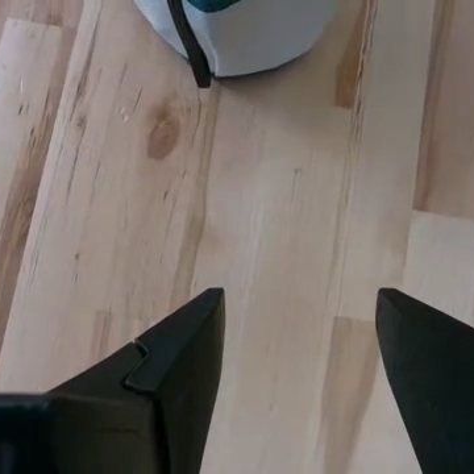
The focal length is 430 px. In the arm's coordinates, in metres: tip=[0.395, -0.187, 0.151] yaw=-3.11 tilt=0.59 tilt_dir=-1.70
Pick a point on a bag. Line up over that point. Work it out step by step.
Bag: at (249, 48)
Going straight down, the gripper lands at: (255, 330)
Gap right in the picture ≈ -0.006 m
Gap up in the picture ≈ 0.168 m
Picture right, in the arm's axes = (cos(yaw), sin(yaw)) = (cos(-3.11), sin(-3.11)) = (-1.000, -0.032)
Picture up, in the arm's axes = (-sin(yaw), cos(yaw)) = (0.032, -1.000)
Move = gap right * picture right + gap up * picture up = -0.006 * (-1.000, -0.032) + 0.168 * (0.032, -1.000) = (0.011, -0.168) m
New position = tip + move = (0.395, -0.187) + (0.011, -0.168) = (0.406, -0.355) m
Length of the move = sqrt(0.011^2 + (-0.168)^2) = 0.168 m
Lined up to begin with (within 0.02 m)? 0.168 >= 0.02, so no
